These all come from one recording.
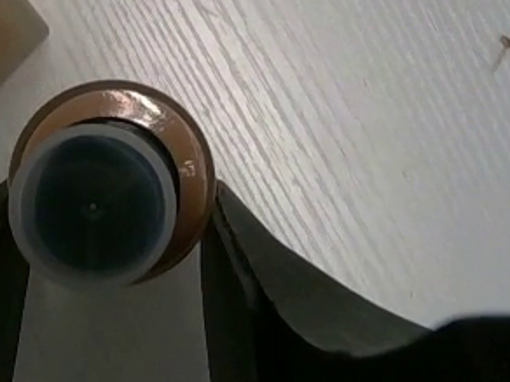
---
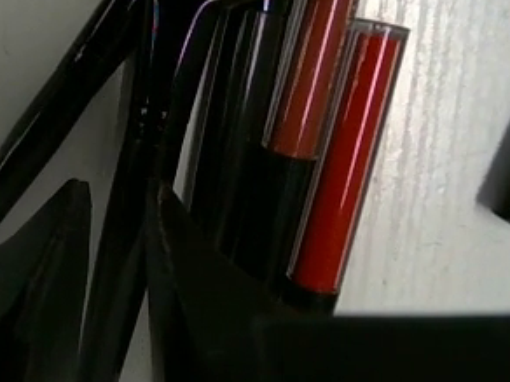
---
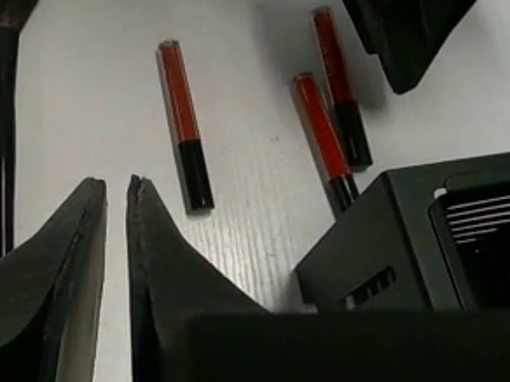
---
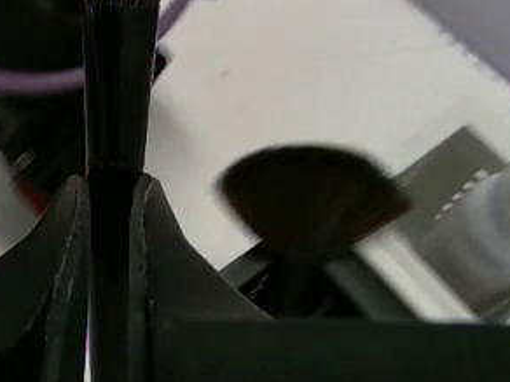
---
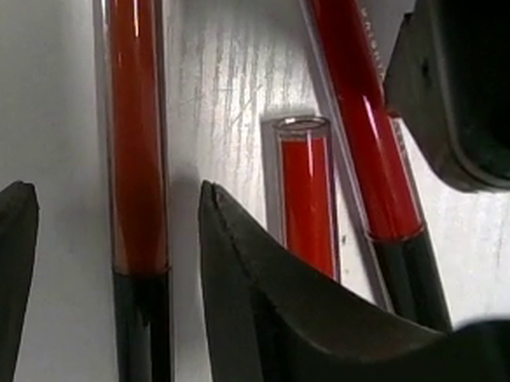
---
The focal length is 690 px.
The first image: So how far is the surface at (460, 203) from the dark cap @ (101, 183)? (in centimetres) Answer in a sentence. My estimate is 10.8 cm.
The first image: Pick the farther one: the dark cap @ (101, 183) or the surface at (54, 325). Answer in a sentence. The surface at (54, 325) is more distant.
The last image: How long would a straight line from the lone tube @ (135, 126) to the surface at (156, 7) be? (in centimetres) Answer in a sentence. I'd say 2.5 cm.
